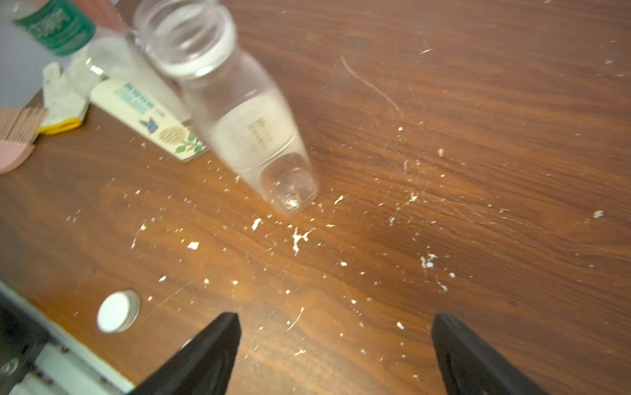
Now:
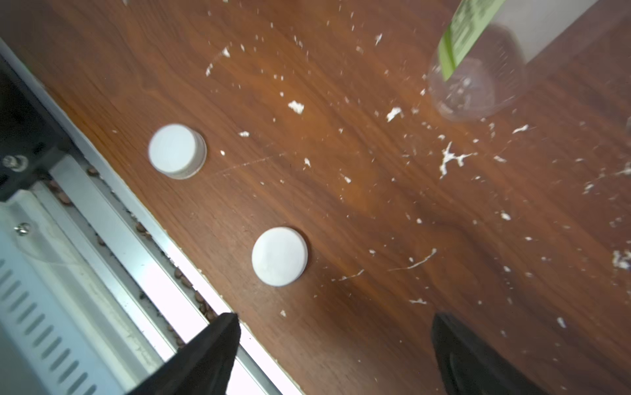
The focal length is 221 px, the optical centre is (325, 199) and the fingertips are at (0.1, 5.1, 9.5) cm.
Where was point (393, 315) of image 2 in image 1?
[285, 371]
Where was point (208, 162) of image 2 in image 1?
[141, 309]
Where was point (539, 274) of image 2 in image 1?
[376, 296]
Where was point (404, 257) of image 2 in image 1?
[283, 323]
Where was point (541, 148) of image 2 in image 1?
[354, 207]
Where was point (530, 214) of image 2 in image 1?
[359, 255]
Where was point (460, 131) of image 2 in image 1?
[301, 217]
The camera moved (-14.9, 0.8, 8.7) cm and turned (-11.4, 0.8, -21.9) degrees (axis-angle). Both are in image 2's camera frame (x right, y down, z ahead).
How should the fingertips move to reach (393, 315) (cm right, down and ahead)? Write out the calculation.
In image 1: (285, 371)
Lens distortion: small
Without the rotation = (285, 371) rotated by (11.4, -0.8, 21.9) degrees = (239, 287)
Shift in x = 239 − 393 = -154 px
Pixels from centre = 239 − 325 = -86 px
Depth = (focal length × move right − pixels from centre × move ahead) ÷ shift = (221 × (-14.9) − (-86) × 8.7) ÷ (-154) = (-3292.9 − (-748.2)) ÷ (-154) = -2544.7 ÷ (-154) = 16.5 cm
Right of the camera ≈ 5.0 cm
Down from the camera ≈ 8.1 cm
Offset = (right, down, depth) − fingertips = (5.0, 8.1, 16.5) − (0.1, 5.1, 9.5) = (4.9, 3.0, 7.0) cm
Is that point where the fingertips would close? no
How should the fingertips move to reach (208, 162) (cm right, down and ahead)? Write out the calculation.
In image 1: (141, 309)
Lens distortion: small
Without the rotation = (141, 309) rotated by (11.4, -0.8, 21.9) degrees = (125, 188)
Shift in x = 125 − 208 = -83 px
Pixels from centre = 125 − 325 = -200 px
Depth = (focal length × move right − pixels from centre × move ahead) ÷ shift = (221 × (-14.9) − (-200) × 8.7) ÷ (-83) = (-3292.9 − (-1740)) ÷ (-83) = -1552.9 ÷ (-83) = 18.7 cm
Right of the camera ≈ -10.0 cm
Down from the camera ≈ -2.9 cm
Offset = (right, down, depth) − fingertips = (-10.0, -2.9, 18.7) − (0.1, 5.1, 9.5) = (-10.1, -8.0, 9.2) cm
Is that point where the fingertips would close? no
